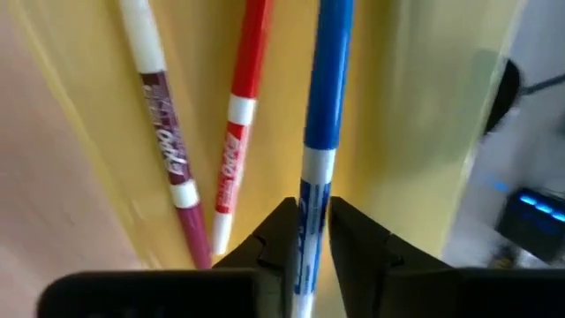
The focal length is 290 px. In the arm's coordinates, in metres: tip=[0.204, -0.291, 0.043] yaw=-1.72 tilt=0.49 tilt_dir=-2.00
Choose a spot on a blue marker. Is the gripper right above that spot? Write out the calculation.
Blue marker: pixel (311, 217)
Spot straight below the gripper: (264, 156)
Offset right in the picture ≈ -0.010 m (measured parallel to the ground, though from here the point appears right of the landing spot)
Offset up in the picture ≈ 0.009 m (measured parallel to the ground, though from here the point appears below the landing spot)
Picture right, in the arm's axes = (cos(yaw), sin(yaw)) = (cos(-1.72), sin(-1.72)) = (-0.149, -0.989)
Picture up, in the arm's axes = (-sin(yaw), cos(yaw)) = (0.989, -0.149)
Move = offset right * picture right + offset up * picture up = -0.010 * (-0.149, -0.989) + 0.009 * (0.989, -0.149) = (0.010, 0.009) m
Goal = tip + move = (0.204, -0.291) + (0.010, 0.009) = (0.214, -0.282) m
Length of the move = sqrt(0.010^2 + 0.009^2) = 0.013 m
Lined up (within 0.02 m)? 0.013 < 0.02, so yes
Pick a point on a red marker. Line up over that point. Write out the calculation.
Red marker: pixel (248, 45)
Spot straight below the gripper: (264, 156)
Offset right in the picture ≈ -0.008 m
Offset up in the picture ≈ 0.054 m
Picture right, in the arm's axes = (cos(yaw), sin(yaw)) = (cos(-1.72), sin(-1.72)) = (-0.149, -0.989)
Picture up, in the arm's axes = (-sin(yaw), cos(yaw)) = (0.989, -0.149)
Move = offset right * picture right + offset up * picture up = -0.008 * (-0.149, -0.989) + 0.054 * (0.989, -0.149) = (0.055, 0.000) m
Goal = tip + move = (0.204, -0.291) + (0.055, 0.000) = (0.259, -0.291) m
Length of the move = sqrt(0.055^2 + 0.000^2) = 0.055 m
Lined up to begin with (within 0.02 m)? 0.055 >= 0.02, so no
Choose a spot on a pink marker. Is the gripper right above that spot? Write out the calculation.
Pink marker: pixel (142, 32)
Spot straight below the gripper: (264, 156)
Offset right in the picture ≈ -0.046 m
Offset up in the picture ≈ 0.061 m
Picture right, in the arm's axes = (cos(yaw), sin(yaw)) = (cos(-1.72), sin(-1.72)) = (-0.149, -0.989)
Picture up, in the arm's axes = (-sin(yaw), cos(yaw)) = (0.989, -0.149)
Move = offset right * picture right + offset up * picture up = -0.046 * (-0.149, -0.989) + 0.061 * (0.989, -0.149) = (0.067, 0.036) m
Goal = tip + move = (0.204, -0.291) + (0.067, 0.036) = (0.271, -0.255) m
Length of the move = sqrt(0.067^2 + 0.036^2) = 0.076 m
Lined up (within 0.02 m)? 0.076 >= 0.02, so no
